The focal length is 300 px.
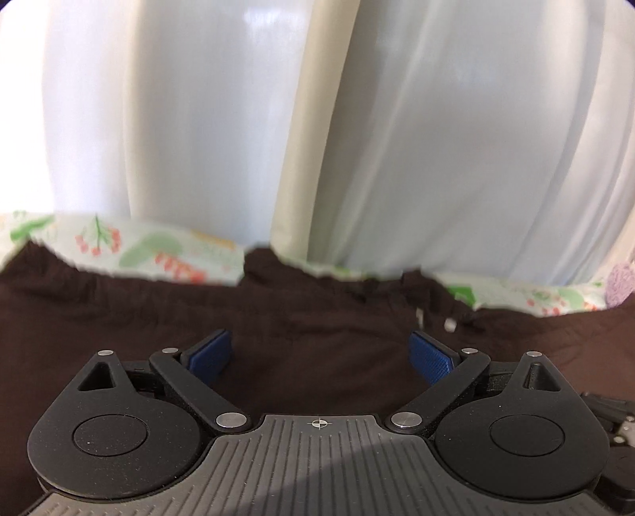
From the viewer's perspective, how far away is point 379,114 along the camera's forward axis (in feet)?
1.035

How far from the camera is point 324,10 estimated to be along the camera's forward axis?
8.19 inches

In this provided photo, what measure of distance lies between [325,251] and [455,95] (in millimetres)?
285

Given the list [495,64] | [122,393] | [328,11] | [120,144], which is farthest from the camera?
[120,144]

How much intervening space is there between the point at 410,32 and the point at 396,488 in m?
0.374

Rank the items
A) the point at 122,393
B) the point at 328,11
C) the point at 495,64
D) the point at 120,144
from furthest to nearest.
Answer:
the point at 120,144, the point at 495,64, the point at 328,11, the point at 122,393

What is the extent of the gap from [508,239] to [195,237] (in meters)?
0.491

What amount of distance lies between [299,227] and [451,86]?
271mm

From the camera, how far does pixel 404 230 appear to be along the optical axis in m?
0.426

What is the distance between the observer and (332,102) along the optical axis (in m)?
0.286

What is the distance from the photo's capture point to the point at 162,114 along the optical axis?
0.953 ft

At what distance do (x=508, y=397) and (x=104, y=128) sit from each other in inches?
18.25

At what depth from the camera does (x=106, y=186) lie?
347 mm

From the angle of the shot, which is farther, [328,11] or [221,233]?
[221,233]

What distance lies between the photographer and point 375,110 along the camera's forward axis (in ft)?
1.025

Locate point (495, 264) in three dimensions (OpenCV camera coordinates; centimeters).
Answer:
(32.5, 0.2, 47.0)

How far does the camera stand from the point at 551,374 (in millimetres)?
67

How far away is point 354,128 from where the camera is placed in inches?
12.84

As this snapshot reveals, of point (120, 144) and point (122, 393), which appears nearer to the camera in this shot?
point (122, 393)

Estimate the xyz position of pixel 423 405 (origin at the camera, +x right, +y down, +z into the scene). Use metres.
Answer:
(0.027, 0.036, 0.066)

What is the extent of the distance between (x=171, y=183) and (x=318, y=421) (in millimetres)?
383

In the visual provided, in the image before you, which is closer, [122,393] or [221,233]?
[122,393]

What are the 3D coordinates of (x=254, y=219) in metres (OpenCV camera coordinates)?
(-0.089, -0.061, 0.403)
